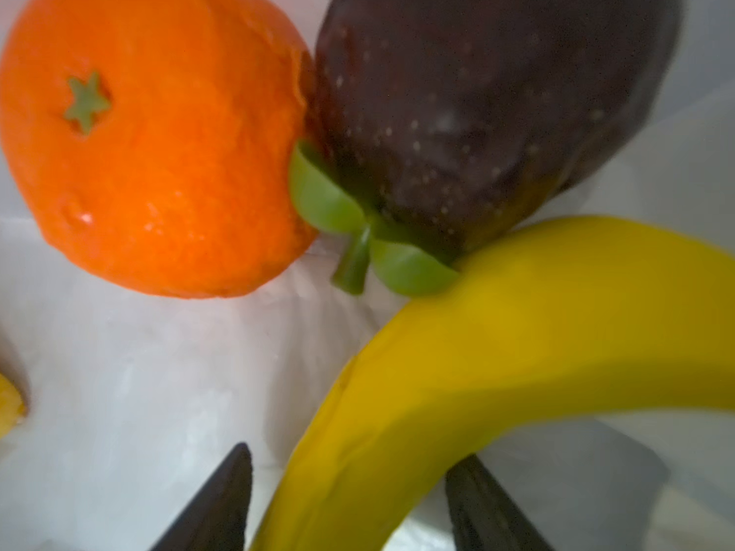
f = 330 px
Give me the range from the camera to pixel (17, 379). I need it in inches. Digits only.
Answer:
5.0
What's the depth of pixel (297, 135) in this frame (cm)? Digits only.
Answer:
6.6
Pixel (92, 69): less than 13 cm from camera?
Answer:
Yes.
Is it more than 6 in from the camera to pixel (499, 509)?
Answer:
No.
